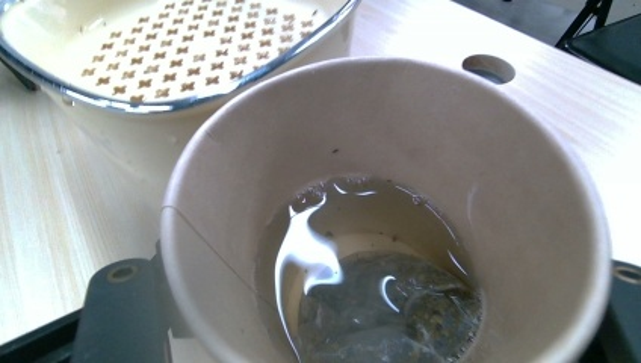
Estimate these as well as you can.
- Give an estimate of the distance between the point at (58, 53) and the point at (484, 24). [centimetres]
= 39.4
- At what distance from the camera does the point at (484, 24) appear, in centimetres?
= 36.9
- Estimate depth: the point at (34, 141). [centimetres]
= 27.5
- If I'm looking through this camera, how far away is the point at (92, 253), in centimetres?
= 21.2
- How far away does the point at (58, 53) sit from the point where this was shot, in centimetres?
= 15.5
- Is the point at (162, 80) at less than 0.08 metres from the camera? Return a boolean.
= false
